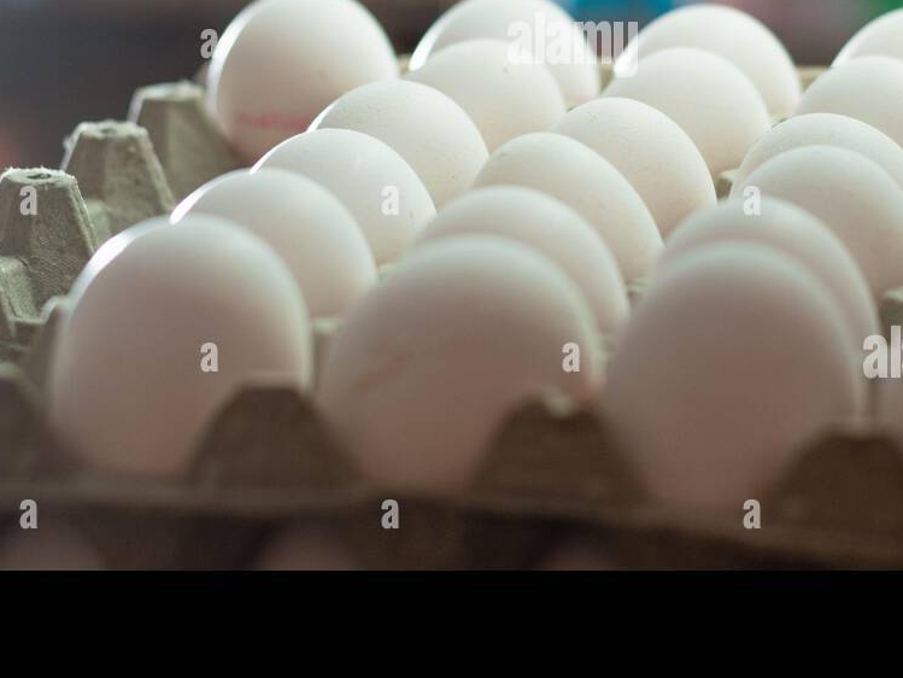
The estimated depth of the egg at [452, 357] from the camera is 48.7 centimetres.
